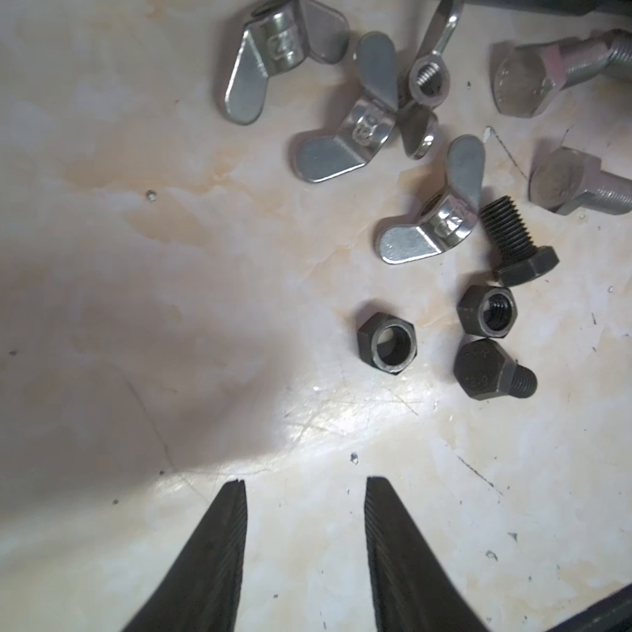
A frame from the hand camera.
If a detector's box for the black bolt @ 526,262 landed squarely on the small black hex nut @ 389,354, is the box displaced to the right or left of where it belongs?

left

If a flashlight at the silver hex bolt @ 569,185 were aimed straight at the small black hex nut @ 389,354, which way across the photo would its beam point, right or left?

left

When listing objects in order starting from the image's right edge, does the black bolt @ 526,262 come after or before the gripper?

before

